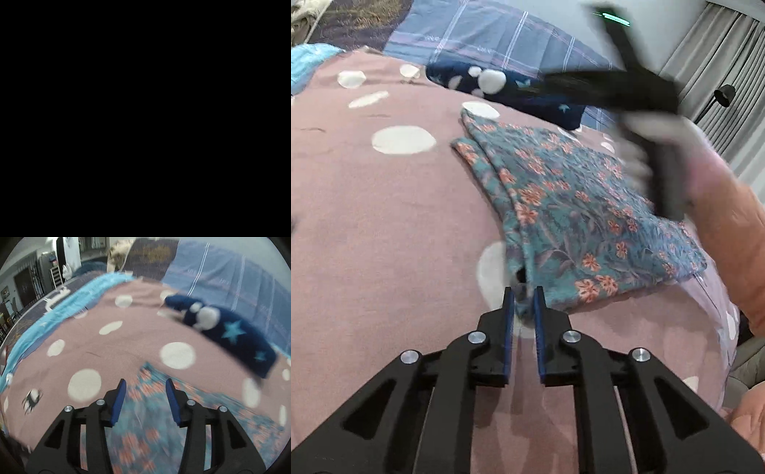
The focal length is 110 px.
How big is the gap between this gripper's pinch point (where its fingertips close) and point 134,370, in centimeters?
7.0

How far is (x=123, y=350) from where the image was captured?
22.8 cm

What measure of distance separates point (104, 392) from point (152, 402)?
0.260ft

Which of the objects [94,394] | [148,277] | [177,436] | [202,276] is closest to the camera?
[177,436]

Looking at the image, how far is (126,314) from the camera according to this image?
0.35m

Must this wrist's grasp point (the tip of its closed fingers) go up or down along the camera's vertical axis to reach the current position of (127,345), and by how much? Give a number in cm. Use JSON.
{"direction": "up", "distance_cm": 5.3}

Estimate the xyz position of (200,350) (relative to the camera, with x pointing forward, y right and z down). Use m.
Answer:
(0.224, 0.119, -0.005)

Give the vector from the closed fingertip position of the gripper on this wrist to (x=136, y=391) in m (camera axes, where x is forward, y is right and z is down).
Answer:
(0.038, -0.015, 0.024)

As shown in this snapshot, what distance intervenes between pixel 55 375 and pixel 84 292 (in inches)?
16.90

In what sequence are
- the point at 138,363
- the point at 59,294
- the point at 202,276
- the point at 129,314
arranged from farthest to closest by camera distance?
the point at 202,276 > the point at 59,294 > the point at 129,314 > the point at 138,363

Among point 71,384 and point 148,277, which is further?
point 148,277

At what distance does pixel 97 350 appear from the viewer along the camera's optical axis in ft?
0.76

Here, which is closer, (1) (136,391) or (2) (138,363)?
(1) (136,391)

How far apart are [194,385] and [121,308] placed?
366 millimetres

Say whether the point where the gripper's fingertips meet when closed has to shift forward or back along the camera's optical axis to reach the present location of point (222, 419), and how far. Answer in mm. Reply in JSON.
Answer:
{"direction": "back", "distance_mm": 76}

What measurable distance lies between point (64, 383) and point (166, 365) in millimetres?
207

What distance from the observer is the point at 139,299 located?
42.5 centimetres

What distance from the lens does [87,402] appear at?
15.5cm

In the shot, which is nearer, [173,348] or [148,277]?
[173,348]

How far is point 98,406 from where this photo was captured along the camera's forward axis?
7.1 cm

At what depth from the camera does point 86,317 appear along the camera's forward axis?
0.35 m

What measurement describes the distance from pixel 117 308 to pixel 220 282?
2.253 ft

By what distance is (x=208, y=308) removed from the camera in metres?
0.24

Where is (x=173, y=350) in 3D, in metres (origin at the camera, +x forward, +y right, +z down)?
(0.224, 0.057, -0.005)

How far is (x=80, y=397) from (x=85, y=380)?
0.04 meters

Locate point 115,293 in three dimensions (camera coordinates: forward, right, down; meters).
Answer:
(0.431, -0.132, -0.261)

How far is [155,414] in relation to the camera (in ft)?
0.46
